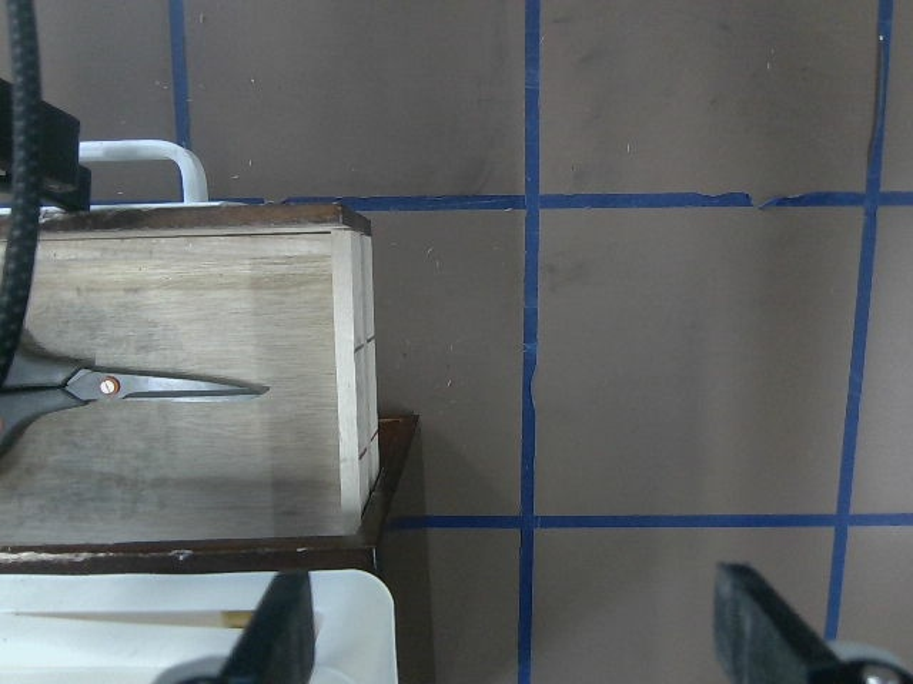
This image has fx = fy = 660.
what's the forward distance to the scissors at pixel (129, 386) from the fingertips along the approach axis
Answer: 13.0 cm
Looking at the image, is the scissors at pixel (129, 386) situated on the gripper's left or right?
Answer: left
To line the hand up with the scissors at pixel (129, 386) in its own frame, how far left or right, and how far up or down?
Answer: left 15.7 cm; up 2.6 cm
